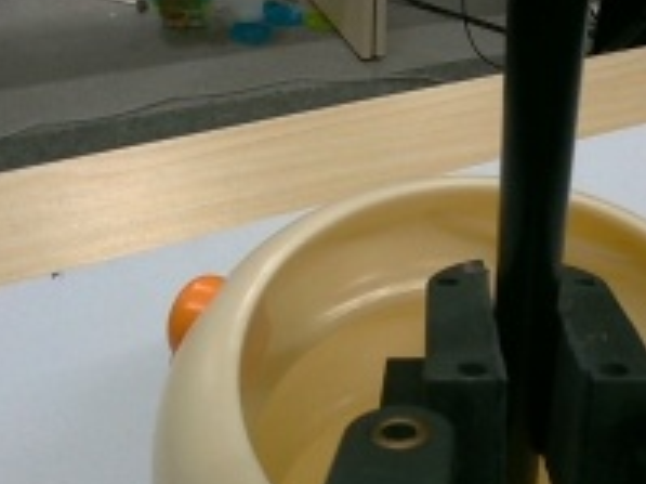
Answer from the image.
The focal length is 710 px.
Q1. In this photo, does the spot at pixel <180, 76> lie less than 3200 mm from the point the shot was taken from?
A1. Yes.

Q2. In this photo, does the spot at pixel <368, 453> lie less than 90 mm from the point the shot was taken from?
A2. Yes.

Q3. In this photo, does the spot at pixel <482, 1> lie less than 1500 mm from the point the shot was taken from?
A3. No.

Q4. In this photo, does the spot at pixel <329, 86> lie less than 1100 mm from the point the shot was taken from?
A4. No.

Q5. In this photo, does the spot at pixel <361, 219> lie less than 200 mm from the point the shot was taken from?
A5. Yes.

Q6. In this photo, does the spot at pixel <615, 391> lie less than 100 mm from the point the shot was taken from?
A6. Yes.

